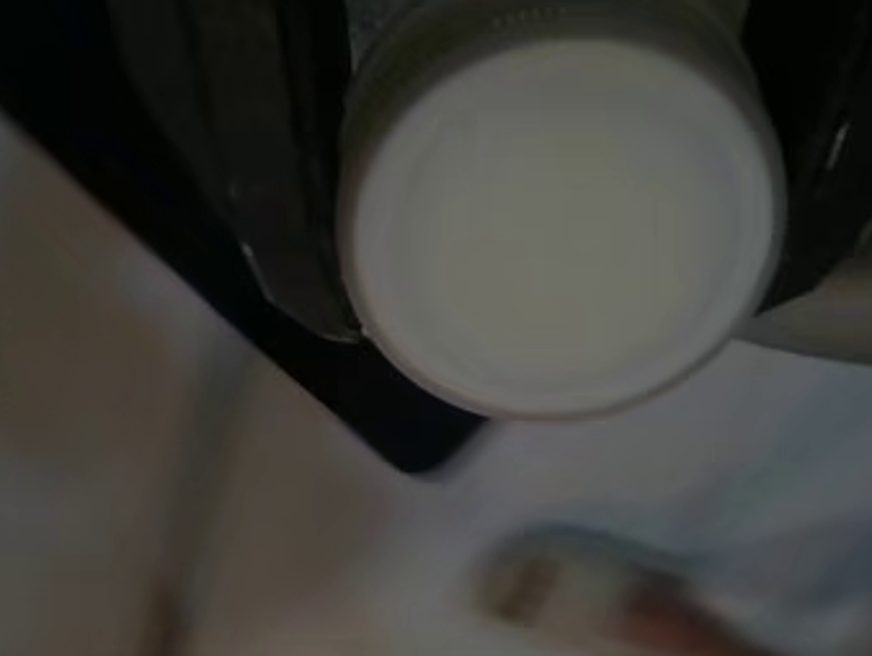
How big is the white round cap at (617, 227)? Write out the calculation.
Real span ≈ 3.3 cm
Endpoints: (341, 227), (777, 227)
Span in pixels = 777 − 341 = 436 px
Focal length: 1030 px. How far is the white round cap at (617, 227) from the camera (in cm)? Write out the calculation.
Depth = focal length × real span ÷ span in pixels = 1030 × 3.3 ÷ 436 = 7.8 cm
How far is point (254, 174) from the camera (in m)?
0.08
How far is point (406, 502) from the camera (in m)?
0.92
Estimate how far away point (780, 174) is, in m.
0.07
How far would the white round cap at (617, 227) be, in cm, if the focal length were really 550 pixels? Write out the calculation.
Depth = focal length × real span ÷ span in pixels = 550 × 3.3 ÷ 436 = 4.2 cm
